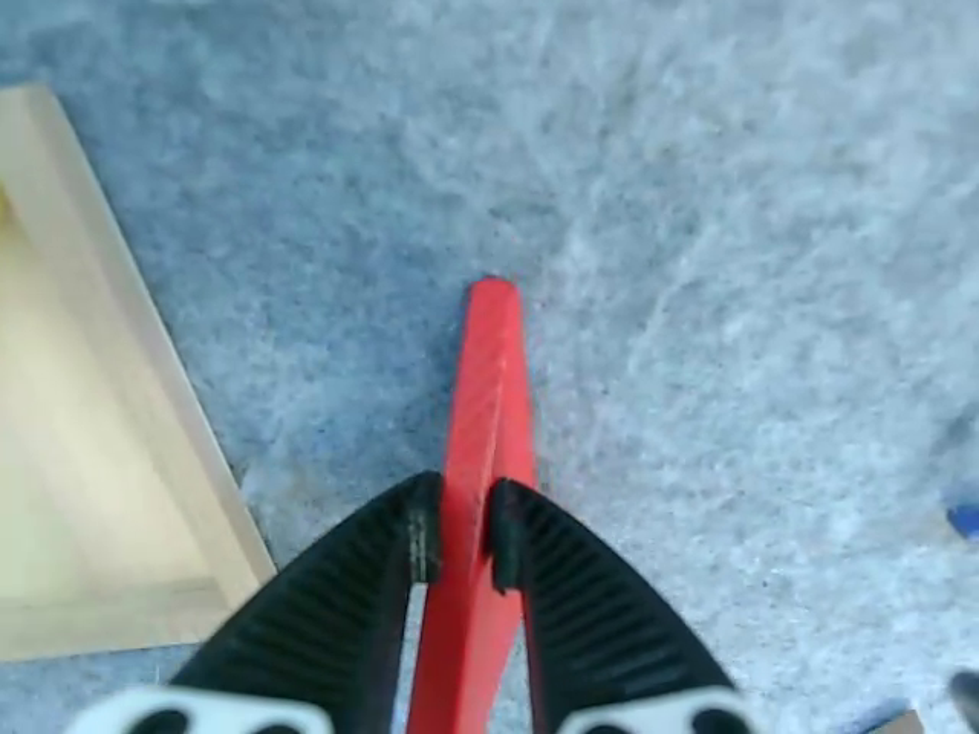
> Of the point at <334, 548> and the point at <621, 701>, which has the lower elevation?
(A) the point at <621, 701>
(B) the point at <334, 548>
B
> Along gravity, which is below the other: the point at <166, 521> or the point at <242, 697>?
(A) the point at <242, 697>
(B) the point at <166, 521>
B
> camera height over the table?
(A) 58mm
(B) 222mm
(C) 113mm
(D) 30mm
C
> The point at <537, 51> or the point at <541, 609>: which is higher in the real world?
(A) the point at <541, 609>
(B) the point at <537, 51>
A
